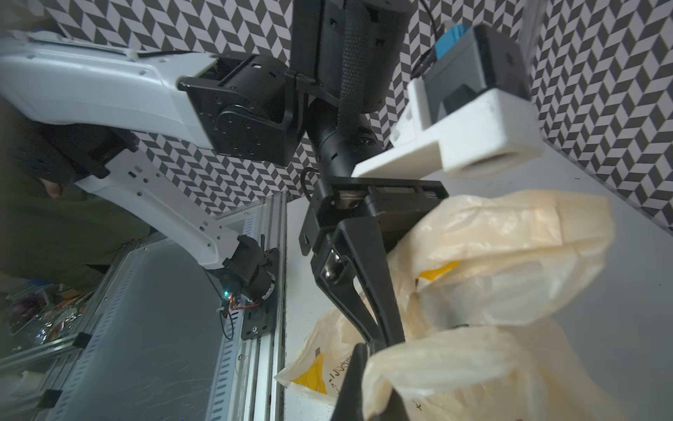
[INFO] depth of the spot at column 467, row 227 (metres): 0.103
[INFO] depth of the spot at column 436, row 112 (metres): 0.099
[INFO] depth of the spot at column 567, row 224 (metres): 0.079
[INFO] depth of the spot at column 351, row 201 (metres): 0.139
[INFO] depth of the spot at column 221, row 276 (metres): 0.414
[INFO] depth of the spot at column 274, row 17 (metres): 0.457
